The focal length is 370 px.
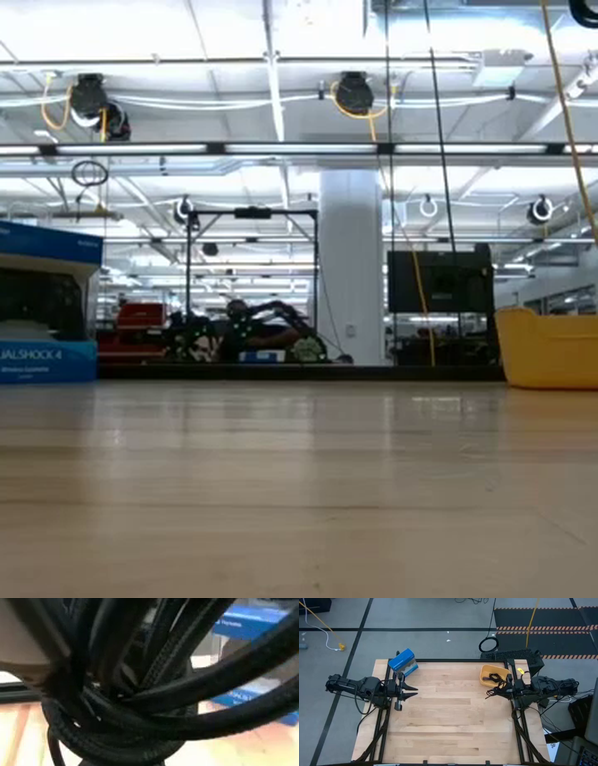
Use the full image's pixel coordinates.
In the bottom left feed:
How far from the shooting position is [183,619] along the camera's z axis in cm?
7.7

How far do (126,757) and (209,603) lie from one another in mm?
36

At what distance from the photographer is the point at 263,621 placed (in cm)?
66.6

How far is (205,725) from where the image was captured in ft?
0.235

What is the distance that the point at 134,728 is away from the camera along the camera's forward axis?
74mm

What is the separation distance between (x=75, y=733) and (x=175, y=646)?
2.8 centimetres

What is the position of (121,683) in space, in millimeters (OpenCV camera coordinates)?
(-6, 0, 72)

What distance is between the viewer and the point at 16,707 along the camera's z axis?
764 mm

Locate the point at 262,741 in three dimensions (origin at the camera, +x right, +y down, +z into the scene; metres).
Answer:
(0.184, 0.102, 0.667)

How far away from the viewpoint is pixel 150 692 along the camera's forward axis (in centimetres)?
7.3

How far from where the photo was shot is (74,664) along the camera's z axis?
0.211 ft

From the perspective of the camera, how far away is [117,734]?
0.078 meters

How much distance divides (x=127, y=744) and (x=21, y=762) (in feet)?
1.877

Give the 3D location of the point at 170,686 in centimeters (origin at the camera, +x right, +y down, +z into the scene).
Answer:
(0.3, 0.1, 7.2)

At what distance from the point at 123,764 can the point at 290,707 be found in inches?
1.36

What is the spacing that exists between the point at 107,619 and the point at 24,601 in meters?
0.015

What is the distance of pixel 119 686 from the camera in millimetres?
73
